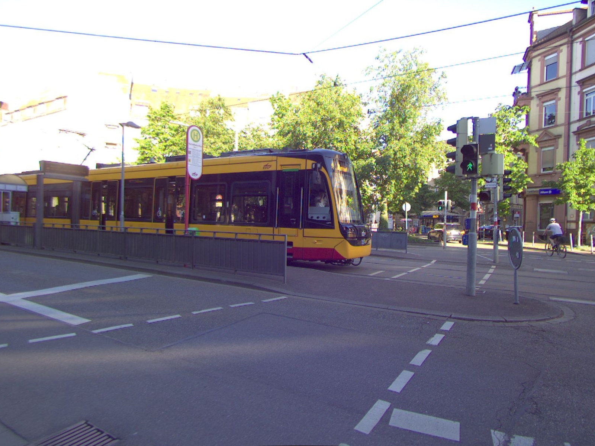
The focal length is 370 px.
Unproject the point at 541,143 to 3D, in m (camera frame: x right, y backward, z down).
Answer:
(20.06, -29.88, -6.27)

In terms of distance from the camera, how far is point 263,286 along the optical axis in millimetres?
7468

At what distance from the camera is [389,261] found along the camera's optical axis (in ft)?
39.4

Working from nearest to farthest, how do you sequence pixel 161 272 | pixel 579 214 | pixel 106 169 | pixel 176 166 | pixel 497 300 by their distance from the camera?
pixel 497 300 → pixel 161 272 → pixel 176 166 → pixel 106 169 → pixel 579 214

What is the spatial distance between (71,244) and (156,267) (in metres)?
5.01

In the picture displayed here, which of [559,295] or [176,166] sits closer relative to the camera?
[559,295]

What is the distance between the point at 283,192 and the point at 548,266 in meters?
8.96

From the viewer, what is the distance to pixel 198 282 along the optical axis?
7859 mm

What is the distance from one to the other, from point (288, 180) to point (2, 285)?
286 inches

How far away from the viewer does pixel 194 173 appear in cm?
983

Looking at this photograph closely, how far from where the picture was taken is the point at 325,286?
24.1 ft

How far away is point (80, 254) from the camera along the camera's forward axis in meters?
11.1

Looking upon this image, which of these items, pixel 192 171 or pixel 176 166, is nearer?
pixel 192 171

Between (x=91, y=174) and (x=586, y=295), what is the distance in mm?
17061

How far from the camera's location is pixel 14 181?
16.7m

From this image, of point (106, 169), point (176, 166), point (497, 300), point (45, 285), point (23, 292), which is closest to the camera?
point (497, 300)

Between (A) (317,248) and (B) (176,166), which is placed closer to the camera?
(A) (317,248)

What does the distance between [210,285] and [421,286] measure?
4.33 metres

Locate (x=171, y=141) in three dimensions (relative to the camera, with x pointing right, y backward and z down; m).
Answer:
(-13.17, -38.68, -8.18)

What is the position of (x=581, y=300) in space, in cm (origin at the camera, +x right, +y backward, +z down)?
(517, -658, 136)

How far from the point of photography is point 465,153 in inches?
270

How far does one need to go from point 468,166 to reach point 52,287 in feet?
26.9

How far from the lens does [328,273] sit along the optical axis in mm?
8788
